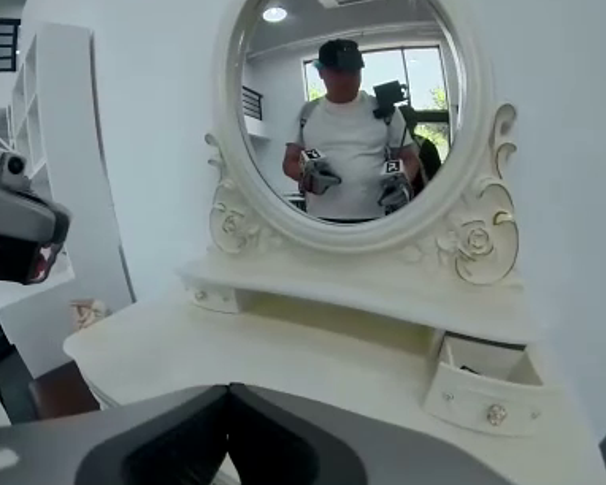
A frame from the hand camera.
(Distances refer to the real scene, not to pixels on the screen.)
How far apart, point to point, are the spot at (51, 284) and the spot at (103, 240)? No need to be exact.
Answer:
About 33 cm apart.
Farther one, the spot at (70, 263) or the spot at (103, 240)?
Answer:
It would be the spot at (103, 240).
Using depth, how far is the spot at (70, 263) from the spot at (122, 232)? No need to be exact.
Answer:
About 30 cm apart.
How far is the spot at (151, 140) located from the spot at (56, 86)? No need to be exact.
Answer:
Around 61 cm, point to point.
Where along the depth axis is the spot at (56, 86), counting from the camera? No need to be exact.
Answer:
I'd say 60 cm.
From this vantage point, how far off is the spot at (122, 232)? No need to be exact.
Answer:
Estimated at 94 cm.
Estimate depth: the spot at (89, 184). No need to be exact.
Answer:
I'd estimate 81 cm.
Tell me the distance between the camera and the spot at (51, 284). No need to be exact.
Answer:
The camera is 67 cm from the spot at (51, 284).
